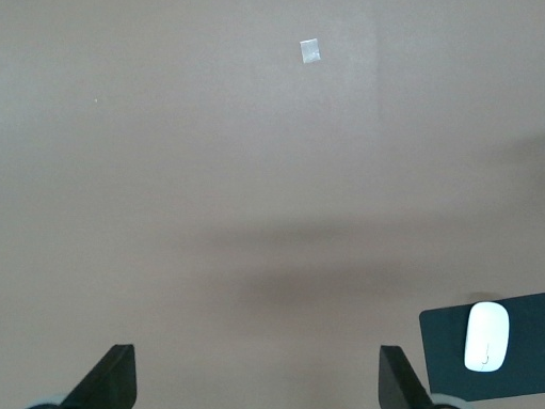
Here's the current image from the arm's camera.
Q1. What's the 3D distance the point at column 289, row 335 to the point at column 149, row 189 (inches)?
A1. Estimated: 12.5 in.

Q2. dist the point at column 12, row 187 to the point at column 217, row 191 (inches)?
A2. 13.2 in

Q3. Do you think the point at column 12, row 187 or the point at column 437, row 42 is closer to the camera?
A3. I'd say the point at column 437, row 42.

Q4. camera to the point at column 63, row 323 distance pls
Measure in inches.
A4. Estimated at 27.7 in.

Q5. How far off is the point at column 437, row 42 from the point at column 63, row 323 (inches)?
A5. About 28.8 in apart.

